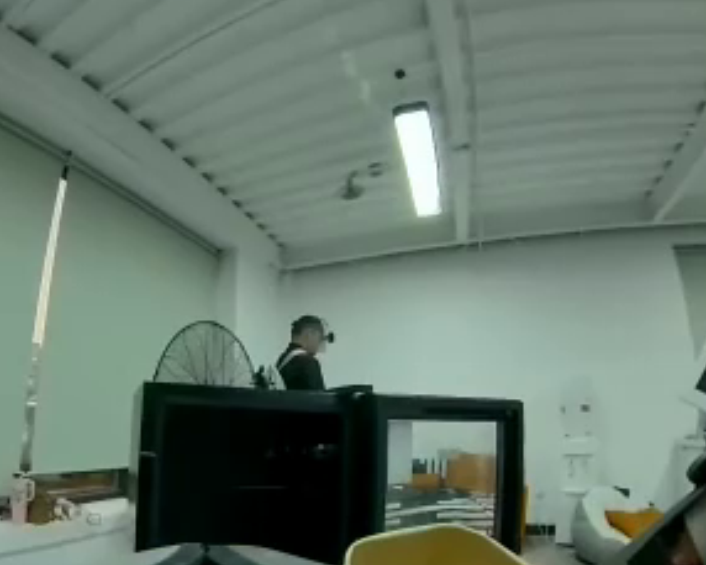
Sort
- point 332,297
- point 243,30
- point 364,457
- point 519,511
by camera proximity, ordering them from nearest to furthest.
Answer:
1. point 364,457
2. point 519,511
3. point 243,30
4. point 332,297

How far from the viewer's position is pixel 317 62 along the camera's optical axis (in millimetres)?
2122

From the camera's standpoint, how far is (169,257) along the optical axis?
9.005ft

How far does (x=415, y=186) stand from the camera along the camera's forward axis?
2.733 m

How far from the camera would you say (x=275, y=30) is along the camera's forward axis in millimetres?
1871

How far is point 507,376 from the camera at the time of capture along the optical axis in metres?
3.566

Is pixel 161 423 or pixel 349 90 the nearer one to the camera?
pixel 161 423

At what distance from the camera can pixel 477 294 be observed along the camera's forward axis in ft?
12.785

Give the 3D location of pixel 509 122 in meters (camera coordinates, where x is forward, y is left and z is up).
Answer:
(2.680, -1.105, 1.092)

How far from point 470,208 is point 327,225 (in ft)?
4.404

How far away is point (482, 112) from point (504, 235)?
1528 millimetres

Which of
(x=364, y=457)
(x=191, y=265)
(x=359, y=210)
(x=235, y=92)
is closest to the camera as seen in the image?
(x=364, y=457)

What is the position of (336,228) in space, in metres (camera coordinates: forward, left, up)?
(3.985, 0.152, 0.554)

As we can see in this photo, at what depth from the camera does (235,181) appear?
303.8cm

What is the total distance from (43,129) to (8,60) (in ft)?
1.565

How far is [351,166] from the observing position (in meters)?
3.064

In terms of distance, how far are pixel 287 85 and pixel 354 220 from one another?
1.756 meters

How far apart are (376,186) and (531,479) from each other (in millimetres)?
2861

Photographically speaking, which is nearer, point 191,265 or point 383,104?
point 383,104

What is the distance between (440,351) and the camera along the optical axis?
376.6 centimetres

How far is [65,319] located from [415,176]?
2384 millimetres

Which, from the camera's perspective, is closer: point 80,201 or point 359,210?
point 80,201

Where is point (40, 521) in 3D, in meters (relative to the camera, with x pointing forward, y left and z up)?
(1.111, 1.444, -1.158)
